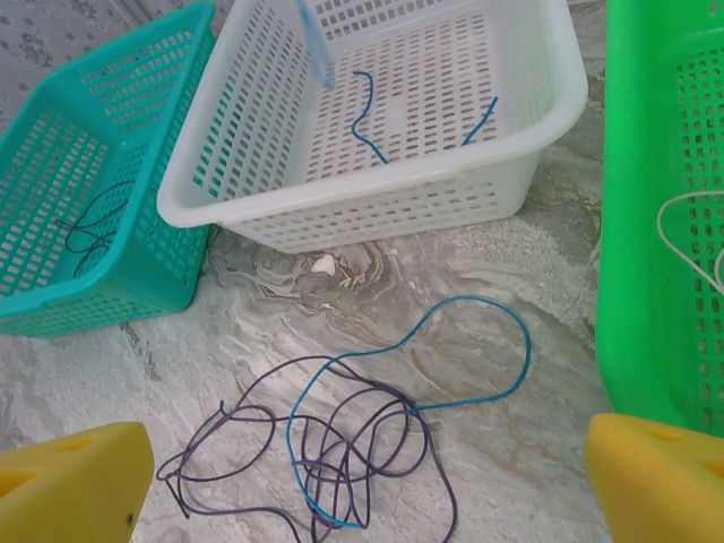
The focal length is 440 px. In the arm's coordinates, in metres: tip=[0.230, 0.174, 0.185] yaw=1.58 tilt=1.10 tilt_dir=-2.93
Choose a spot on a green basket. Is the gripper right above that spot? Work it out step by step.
Green basket: pixel (660, 384)
Going straight down, the gripper lands at: (496, 518)
Offset right in the image ≈ 0.072 m
Offset up in the image ≈ 0.026 m
Image right, in the arm's axes = (cos(yaw), sin(yaw)) = (cos(1.58), sin(1.58)) = (-0.009, 1.000)
Image up, in the arm's axes = (-sin(yaw), cos(yaw)) = (-1.000, -0.009)
Move = offset right × image right + offset up × image up = 0.072 × (-0.009, 1.000) + 0.026 × (-1.000, -0.009) = (-0.027, 0.072) m
New position = tip + move = (0.230, 0.174) + (-0.027, 0.072) = (0.203, 0.246) m
Distance to move = √((-0.027)² + 0.072²) = 0.077 m
Lined up (within 0.02 m)? 0.077 ≥ 0.02, so no
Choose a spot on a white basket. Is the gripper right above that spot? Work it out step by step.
White basket: pixel (269, 164)
Going straight down, the gripper lands at: (496, 518)
Offset right in the image ≈ -0.135 m
Offset up in the image ≈ 0.275 m
Image right, in the arm's axes = (cos(yaw), sin(yaw)) = (cos(1.58), sin(1.58)) = (-0.009, 1.000)
Image up, in the arm's axes = (-sin(yaw), cos(yaw)) = (-1.000, -0.009)
Move = offset right × image right + offset up × image up = -0.135 × (-0.009, 1.000) + 0.275 × (-1.000, -0.009) = (-0.274, -0.137) m
New position = tip + move = (0.230, 0.174) + (-0.274, -0.137) = (-0.044, 0.037) m
Distance to move = √((-0.274)² + (-0.137)²) = 0.306 m
Lined up (within 0.02 m)? 0.306 ≥ 0.02, so no
